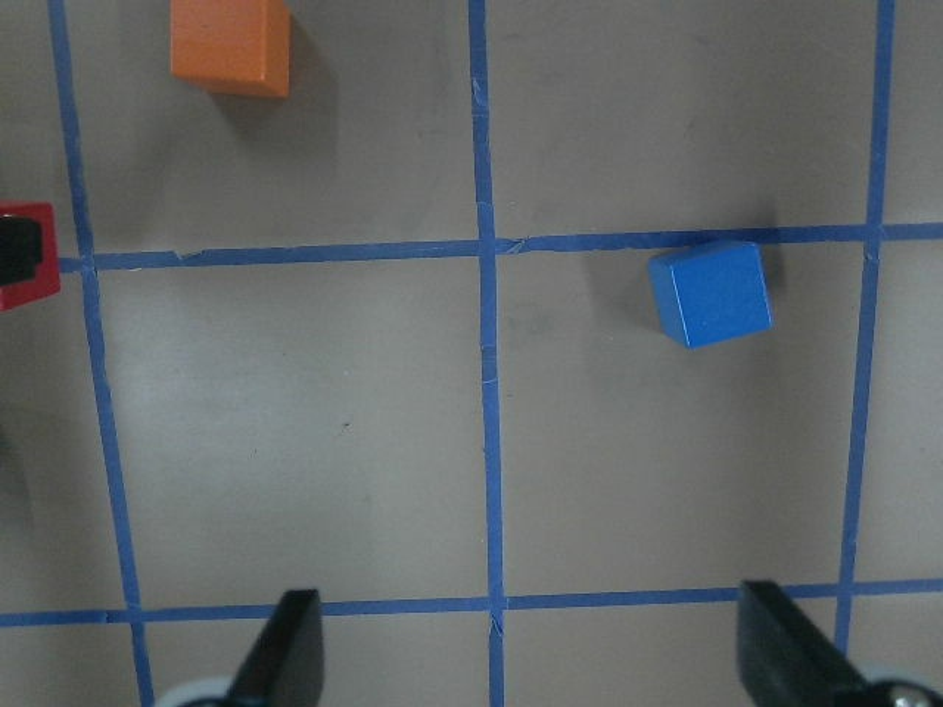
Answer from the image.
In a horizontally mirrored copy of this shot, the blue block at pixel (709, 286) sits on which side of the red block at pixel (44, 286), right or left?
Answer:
Left
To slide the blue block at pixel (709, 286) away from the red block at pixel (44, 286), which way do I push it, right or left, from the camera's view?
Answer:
Right
